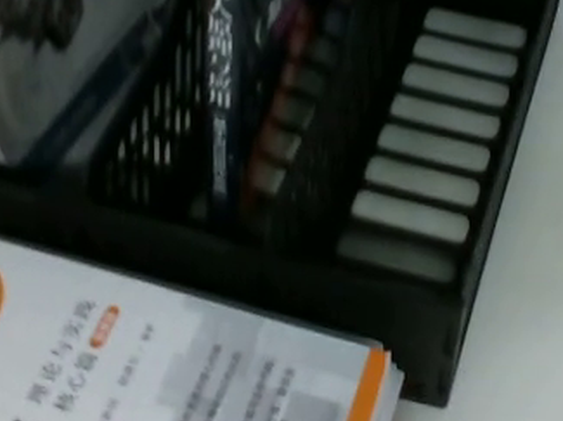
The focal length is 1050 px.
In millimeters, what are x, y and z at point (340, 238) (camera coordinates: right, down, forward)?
(30, 14, 538)

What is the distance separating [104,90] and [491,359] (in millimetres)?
240

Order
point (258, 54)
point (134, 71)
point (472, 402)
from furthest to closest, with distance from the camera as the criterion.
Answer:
point (134, 71) → point (472, 402) → point (258, 54)

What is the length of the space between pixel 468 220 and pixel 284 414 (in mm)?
181

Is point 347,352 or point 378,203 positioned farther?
point 378,203

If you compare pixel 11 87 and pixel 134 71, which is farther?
pixel 134 71

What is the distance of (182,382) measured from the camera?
0.42 meters

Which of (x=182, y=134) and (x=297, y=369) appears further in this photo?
(x=182, y=134)

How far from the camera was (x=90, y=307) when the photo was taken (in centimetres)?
43.8

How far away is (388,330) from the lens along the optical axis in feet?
1.43

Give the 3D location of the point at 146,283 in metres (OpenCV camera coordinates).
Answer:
(-0.056, 0.030, 0.443)

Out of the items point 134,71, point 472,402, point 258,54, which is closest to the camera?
point 258,54

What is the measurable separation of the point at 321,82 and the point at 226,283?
0.379 feet

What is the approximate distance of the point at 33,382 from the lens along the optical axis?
0.42m

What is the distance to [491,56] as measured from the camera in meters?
0.60

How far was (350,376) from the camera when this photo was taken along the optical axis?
1.350ft

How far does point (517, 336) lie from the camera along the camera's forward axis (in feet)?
1.65

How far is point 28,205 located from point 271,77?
0.385ft

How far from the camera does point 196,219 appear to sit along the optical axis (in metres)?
0.56

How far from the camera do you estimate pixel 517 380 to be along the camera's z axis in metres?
0.49

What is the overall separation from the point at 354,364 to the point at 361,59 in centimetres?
16.6

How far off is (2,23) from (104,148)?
70 mm

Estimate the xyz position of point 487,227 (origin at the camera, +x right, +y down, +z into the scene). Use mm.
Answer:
(91, 8, 460)
